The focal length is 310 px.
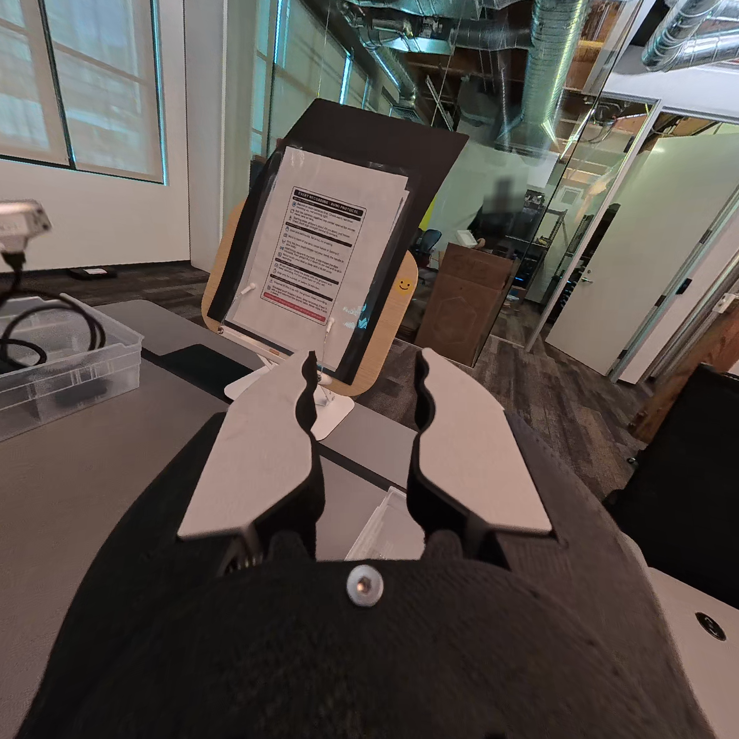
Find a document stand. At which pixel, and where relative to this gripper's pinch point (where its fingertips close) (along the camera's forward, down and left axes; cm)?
(311, 256), offset (33.1, -16.7, 8.7)

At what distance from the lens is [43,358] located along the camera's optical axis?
1.585ft

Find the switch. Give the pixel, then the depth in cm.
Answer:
(22, 224), 41.7 cm

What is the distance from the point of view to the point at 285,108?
3.84 meters

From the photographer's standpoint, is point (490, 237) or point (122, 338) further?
point (490, 237)

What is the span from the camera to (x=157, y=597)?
0.05 metres

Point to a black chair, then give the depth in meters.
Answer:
[679,460], 0.611 meters

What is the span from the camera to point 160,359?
0.63 meters

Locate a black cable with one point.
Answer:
(15, 259)

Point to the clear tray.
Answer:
[79,360]

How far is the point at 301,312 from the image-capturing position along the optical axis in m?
0.48

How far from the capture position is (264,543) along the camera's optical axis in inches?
2.57

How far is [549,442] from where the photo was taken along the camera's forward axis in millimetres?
2100

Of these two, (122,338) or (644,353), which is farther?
(644,353)

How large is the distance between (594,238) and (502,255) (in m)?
1.15

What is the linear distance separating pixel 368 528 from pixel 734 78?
431.5 centimetres

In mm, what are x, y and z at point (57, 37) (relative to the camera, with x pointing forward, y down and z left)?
(2015, -2155, 2030)

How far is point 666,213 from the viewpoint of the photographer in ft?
10.35

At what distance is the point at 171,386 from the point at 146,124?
10.844 ft

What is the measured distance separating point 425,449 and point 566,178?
14.589 feet

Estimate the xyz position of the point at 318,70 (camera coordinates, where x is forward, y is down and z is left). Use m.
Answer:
(4.102, -3.960, 0.680)
